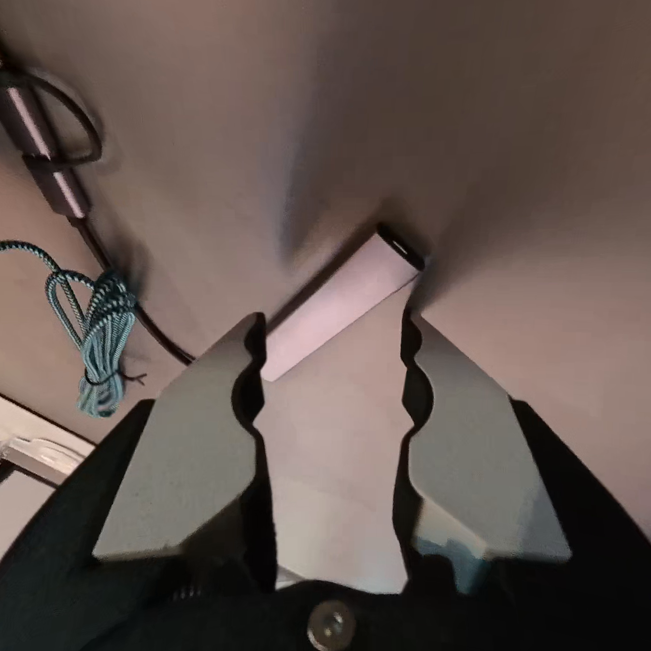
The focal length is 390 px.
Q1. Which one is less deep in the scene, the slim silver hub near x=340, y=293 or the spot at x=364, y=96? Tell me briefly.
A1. The nearer one is the spot at x=364, y=96.

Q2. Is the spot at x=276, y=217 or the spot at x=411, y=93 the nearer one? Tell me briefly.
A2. It looks like the spot at x=411, y=93 is nearer.

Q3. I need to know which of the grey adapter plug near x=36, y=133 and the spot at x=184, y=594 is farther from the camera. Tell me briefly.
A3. Probably the grey adapter plug near x=36, y=133.

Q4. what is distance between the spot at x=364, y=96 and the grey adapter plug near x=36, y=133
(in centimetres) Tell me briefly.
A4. Estimated: 11.7 centimetres.

